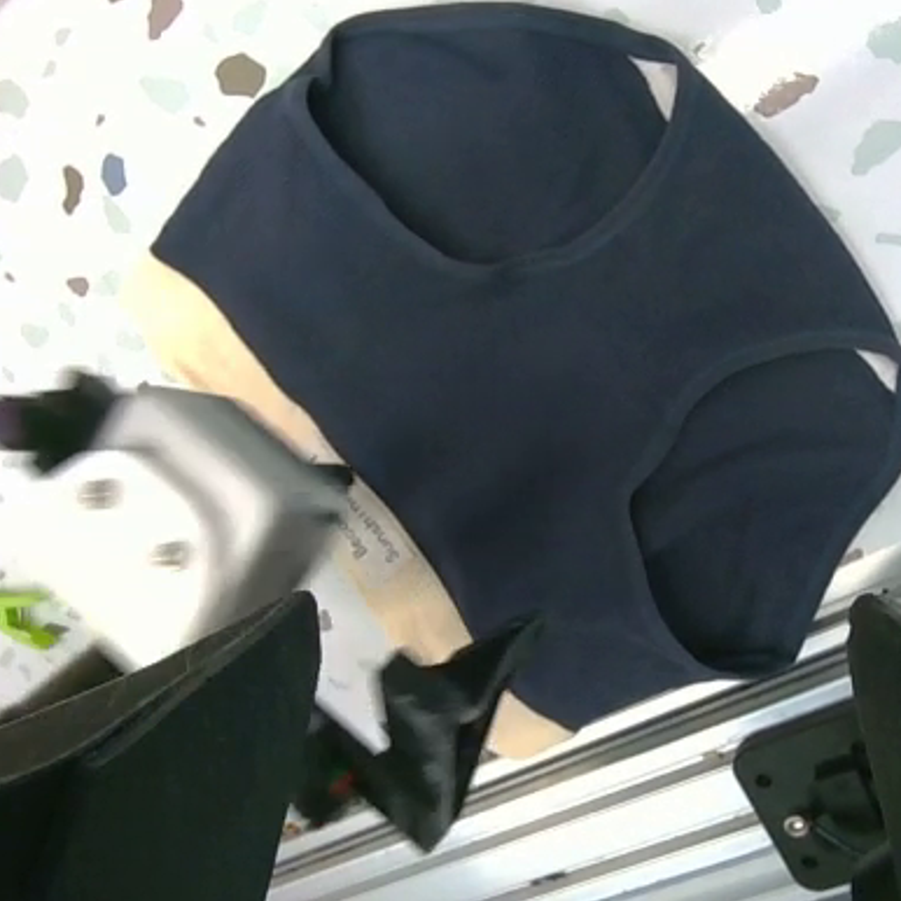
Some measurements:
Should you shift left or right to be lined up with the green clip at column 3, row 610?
From what I can see, left.
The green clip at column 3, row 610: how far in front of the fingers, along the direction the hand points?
Approximately 0.163 m.
